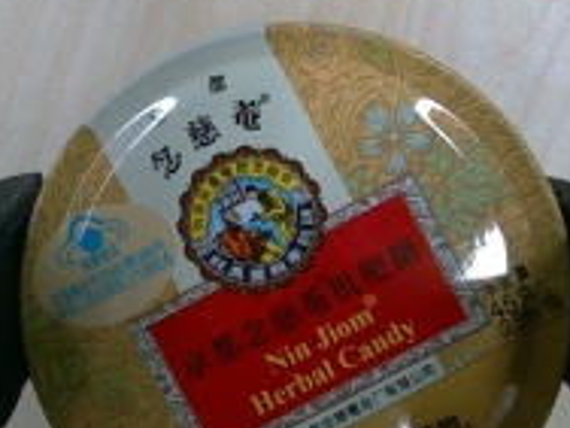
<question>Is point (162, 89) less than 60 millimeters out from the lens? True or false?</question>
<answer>False.</answer>
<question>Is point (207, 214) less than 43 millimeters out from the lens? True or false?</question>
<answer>False.</answer>
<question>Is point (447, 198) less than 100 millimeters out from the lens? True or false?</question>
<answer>True.</answer>
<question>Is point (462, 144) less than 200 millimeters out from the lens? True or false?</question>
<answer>True.</answer>
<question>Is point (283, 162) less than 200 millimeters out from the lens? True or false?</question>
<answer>True.</answer>
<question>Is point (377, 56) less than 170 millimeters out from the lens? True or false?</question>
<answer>True.</answer>
